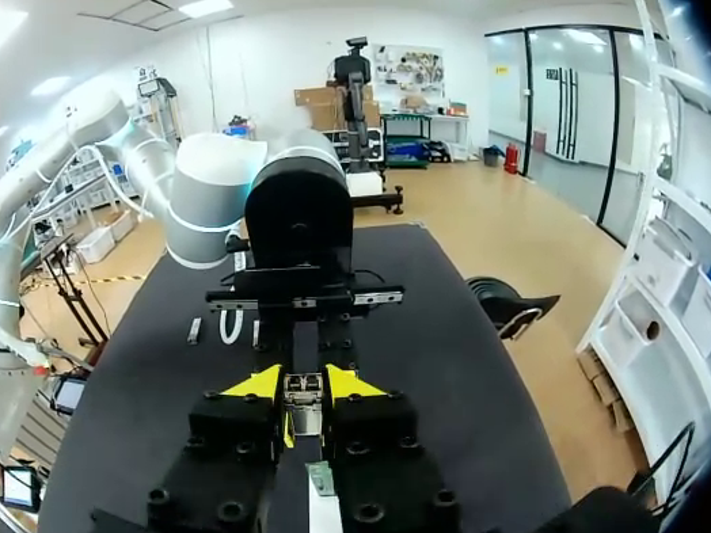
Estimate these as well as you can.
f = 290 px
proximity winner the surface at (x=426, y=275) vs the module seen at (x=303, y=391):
module seen at (x=303, y=391)
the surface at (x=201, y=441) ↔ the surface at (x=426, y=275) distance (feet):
1.7
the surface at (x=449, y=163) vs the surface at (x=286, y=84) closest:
surface at (x=286, y=84)
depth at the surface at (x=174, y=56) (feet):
7.9
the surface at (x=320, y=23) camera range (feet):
8.6
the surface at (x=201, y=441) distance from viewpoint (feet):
0.2
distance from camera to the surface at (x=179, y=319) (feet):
1.4
